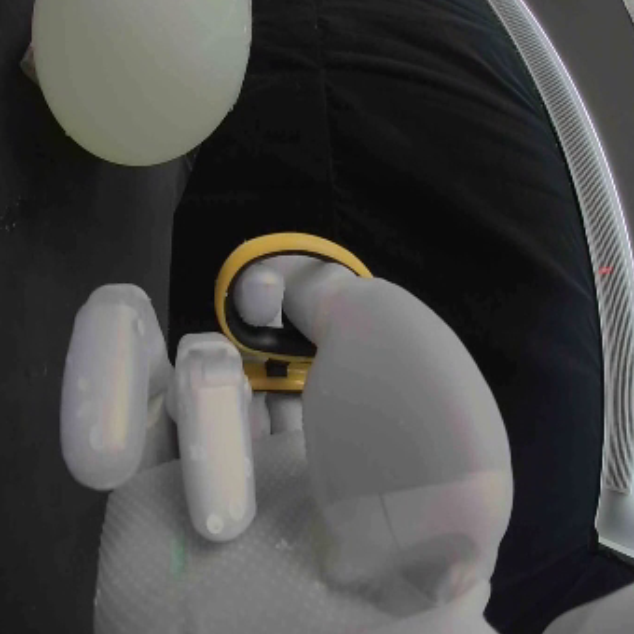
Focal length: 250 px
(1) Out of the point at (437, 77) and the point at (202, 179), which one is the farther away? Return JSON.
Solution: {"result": "point at (437, 77)"}
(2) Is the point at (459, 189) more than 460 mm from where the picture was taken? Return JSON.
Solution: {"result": true}
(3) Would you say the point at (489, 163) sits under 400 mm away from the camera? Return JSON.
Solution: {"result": false}
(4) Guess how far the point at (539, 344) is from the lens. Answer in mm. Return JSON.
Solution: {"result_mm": 751}
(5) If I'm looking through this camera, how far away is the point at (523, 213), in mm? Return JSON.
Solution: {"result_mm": 813}
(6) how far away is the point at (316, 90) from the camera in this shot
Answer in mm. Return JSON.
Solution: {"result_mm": 749}
